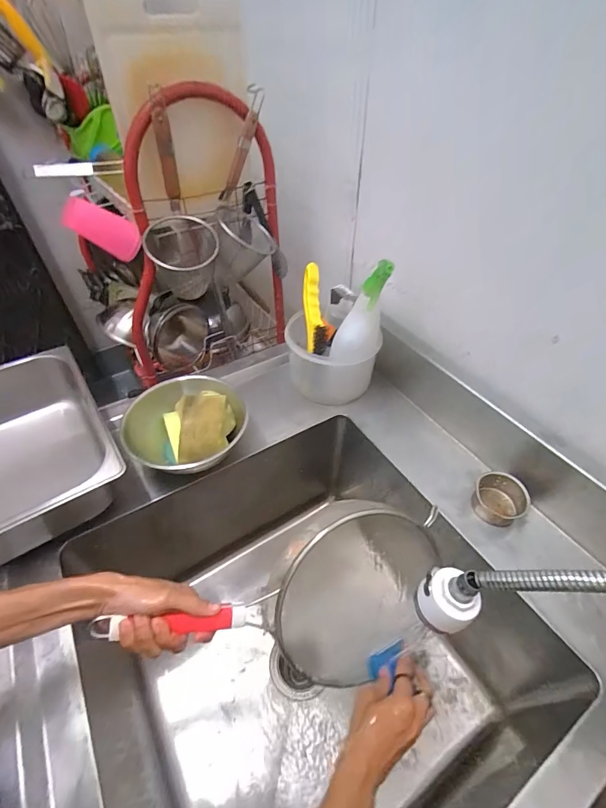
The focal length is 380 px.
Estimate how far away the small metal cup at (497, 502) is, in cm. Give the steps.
Edge pixels: (471, 499), (530, 499)
Physical size across the line of sight ≈ 8.9 cm
Size in pixels = 530 - 471 = 59 px
Depth = focal length · physical size / size in pixels = 380 · 8.9 / 59 = 57.3 cm
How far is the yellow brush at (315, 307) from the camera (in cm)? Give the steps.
Edge pixels: (308, 263), (316, 349)
Physical size across the line of sight ≈ 16.3 cm
Size in pixels = √((316 - 308)² + (349 - 263)²) = 86 px
Depth = focal length · physical size / size in pixels = 380 · 16.3 / 86 = 72.0 cm
